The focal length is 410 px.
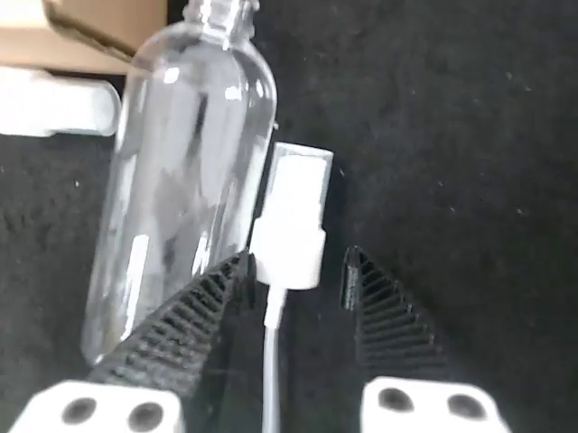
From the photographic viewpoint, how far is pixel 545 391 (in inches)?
4.56

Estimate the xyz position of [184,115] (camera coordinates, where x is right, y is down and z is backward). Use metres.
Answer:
(-0.024, -0.023, -0.100)

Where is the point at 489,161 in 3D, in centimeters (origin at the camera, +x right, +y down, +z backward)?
(5.6, -1.3, -11.2)

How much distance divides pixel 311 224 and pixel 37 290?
10.9cm

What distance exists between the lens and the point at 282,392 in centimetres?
13.5

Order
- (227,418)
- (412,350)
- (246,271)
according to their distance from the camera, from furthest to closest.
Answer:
1. (227,418)
2. (246,271)
3. (412,350)

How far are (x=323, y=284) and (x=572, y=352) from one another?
7.1 cm

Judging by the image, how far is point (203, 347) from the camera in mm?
95

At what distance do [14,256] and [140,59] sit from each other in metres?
0.098

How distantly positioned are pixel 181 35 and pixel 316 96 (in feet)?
0.137

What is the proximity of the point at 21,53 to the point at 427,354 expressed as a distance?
0.424 ft

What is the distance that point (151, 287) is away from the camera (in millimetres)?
107

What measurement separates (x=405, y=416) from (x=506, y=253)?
6.2cm

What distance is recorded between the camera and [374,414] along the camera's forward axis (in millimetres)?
74

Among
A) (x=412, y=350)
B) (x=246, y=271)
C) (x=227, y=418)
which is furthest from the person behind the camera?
(x=227, y=418)

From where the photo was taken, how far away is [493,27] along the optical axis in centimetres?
10.8

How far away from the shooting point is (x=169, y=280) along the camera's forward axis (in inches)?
4.23

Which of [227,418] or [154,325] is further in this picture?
[227,418]

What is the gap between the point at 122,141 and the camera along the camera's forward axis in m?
0.105

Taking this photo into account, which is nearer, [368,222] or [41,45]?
[41,45]

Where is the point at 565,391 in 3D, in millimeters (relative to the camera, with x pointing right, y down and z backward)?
(79, 51, -115)

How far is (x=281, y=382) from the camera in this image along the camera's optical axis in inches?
5.29

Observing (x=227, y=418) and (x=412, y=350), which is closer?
(x=412, y=350)
